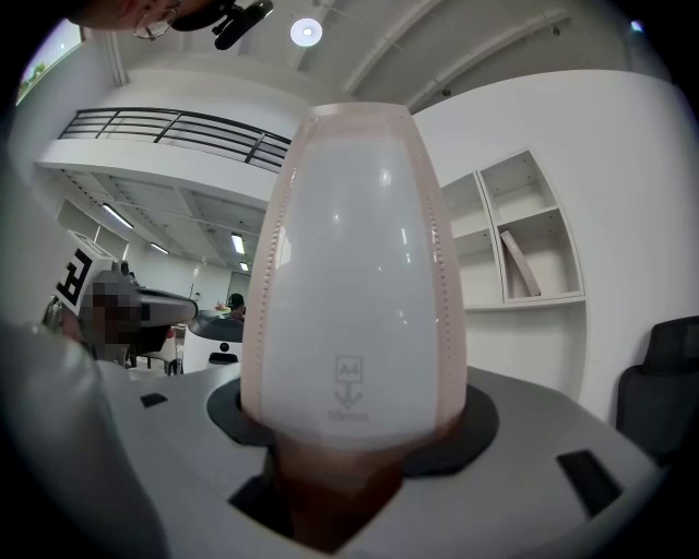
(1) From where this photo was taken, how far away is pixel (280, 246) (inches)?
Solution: I'd say 2.8 in.
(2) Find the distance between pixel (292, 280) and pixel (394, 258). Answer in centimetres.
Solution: Best guess: 4.3 cm.
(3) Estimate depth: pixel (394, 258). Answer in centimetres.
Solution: About 6.5 cm from the camera.
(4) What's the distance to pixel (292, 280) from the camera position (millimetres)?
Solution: Its depth is about 65 mm.
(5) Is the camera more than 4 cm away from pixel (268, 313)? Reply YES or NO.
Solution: YES
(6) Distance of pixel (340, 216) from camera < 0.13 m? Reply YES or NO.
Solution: YES
